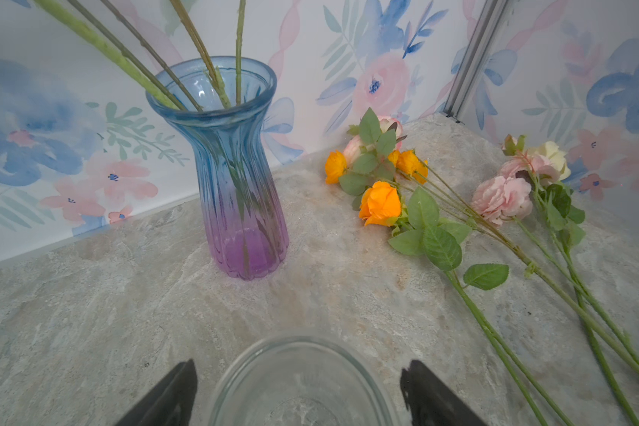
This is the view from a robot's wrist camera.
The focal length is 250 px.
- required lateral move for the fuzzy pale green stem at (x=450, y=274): Right.
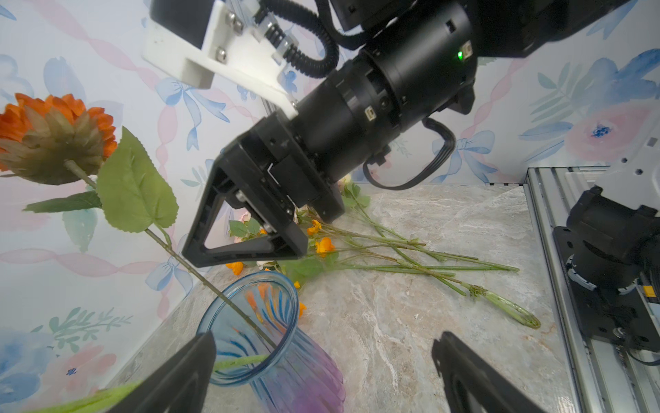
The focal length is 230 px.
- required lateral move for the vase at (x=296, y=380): Left.
